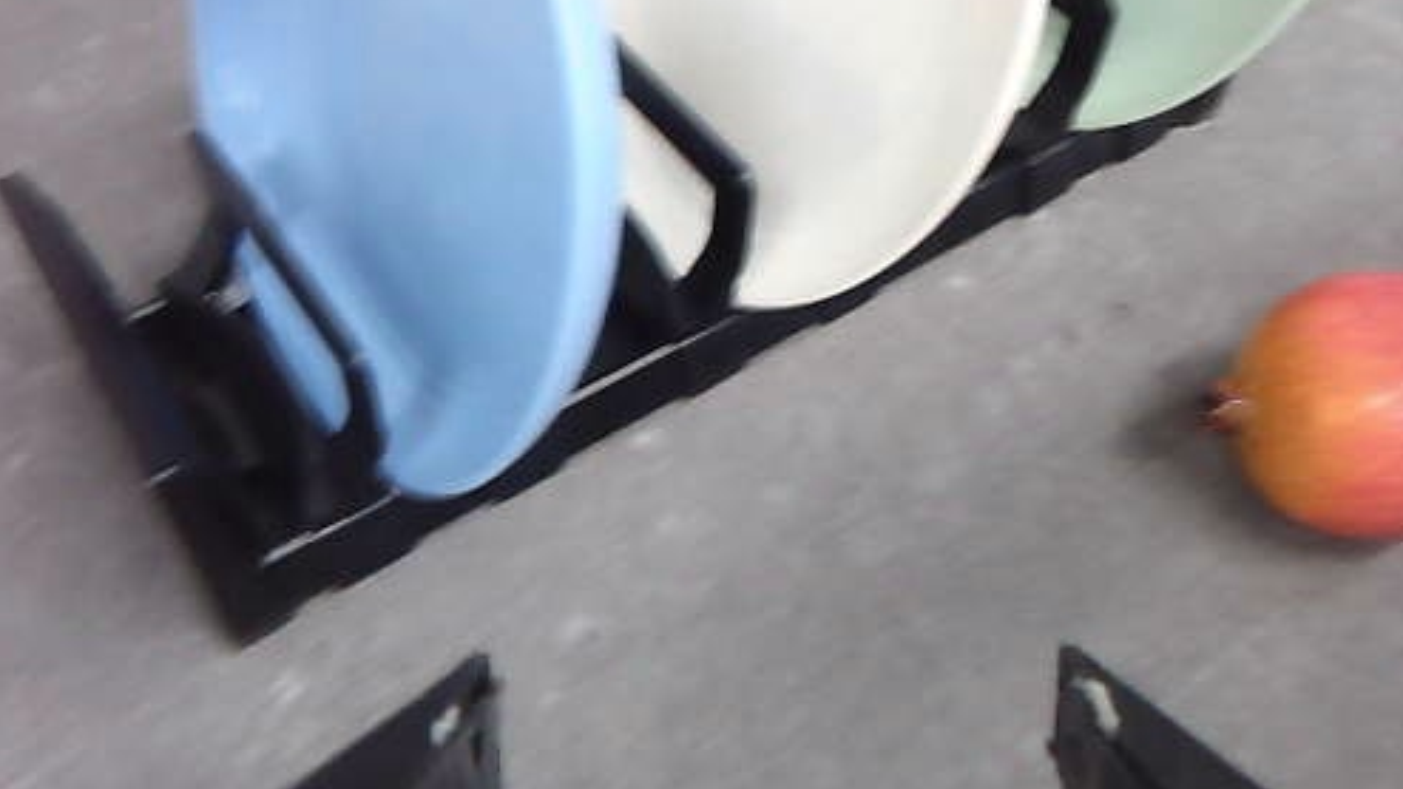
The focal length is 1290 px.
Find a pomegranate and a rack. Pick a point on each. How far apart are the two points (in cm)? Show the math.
Pomegranate: at (1376, 401), depth ~ 35.5 cm
Rack: at (282, 512), depth ~ 36.0 cm
Difference in the image plane ~ 30.3 cm
Depth difference = 36.0 - 35.5 = 0.5 cm
Total distance = sqrt(difference in the image plane**2 + depth difference**2) = sqrt(30.3**2 + 0.5**2) = 30.3 cm
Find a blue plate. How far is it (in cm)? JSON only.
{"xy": [404, 46], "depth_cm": 36.2}
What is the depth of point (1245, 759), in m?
0.36
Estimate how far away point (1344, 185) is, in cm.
50.7
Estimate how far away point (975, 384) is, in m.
0.43
